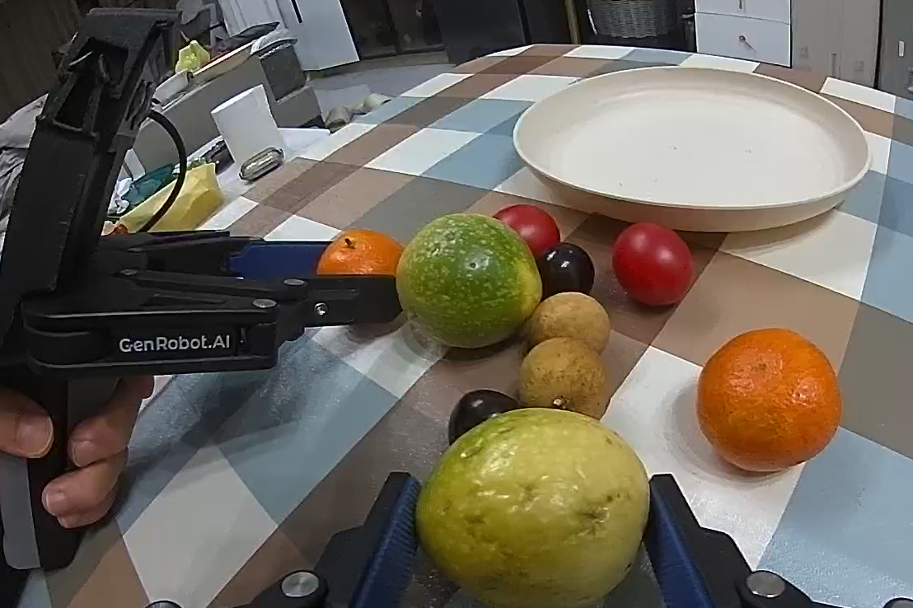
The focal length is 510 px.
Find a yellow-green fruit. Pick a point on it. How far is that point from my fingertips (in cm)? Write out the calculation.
Where the fingertips would meet: at (534, 505), depth ≈ 12.9 cm
Yellow-green fruit: at (531, 513), depth ≈ 9.4 cm
Ahead = object depth − fingertip depth = 9.4 − 12.9 = -3.5 cm
Right of the fingertips ≈ -0.1 cm
Down from the fingertips ≈ -0.8 cm
Distance = √(ahead² + right² + down²) = √((-3.5)² + (-0.1)² + (-0.8)²) = 3.6 cm
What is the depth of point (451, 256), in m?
0.156
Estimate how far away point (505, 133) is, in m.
0.328
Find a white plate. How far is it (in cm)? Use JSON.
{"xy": [673, 145], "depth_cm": 26.7}
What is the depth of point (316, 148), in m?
0.397
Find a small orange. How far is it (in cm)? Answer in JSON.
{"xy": [770, 394], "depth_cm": 11.6}
